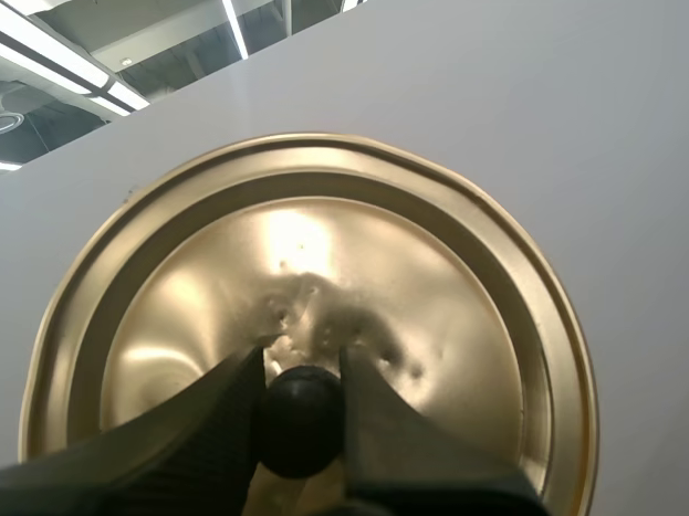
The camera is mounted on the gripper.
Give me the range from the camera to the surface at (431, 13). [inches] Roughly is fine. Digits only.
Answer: 14
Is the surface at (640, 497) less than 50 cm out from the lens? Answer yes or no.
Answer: Yes
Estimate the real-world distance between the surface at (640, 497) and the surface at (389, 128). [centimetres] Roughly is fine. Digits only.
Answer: 31
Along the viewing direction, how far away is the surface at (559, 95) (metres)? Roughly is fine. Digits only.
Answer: 0.35
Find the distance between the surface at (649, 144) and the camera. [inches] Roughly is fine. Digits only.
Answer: 13
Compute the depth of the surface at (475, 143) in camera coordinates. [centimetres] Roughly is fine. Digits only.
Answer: 35
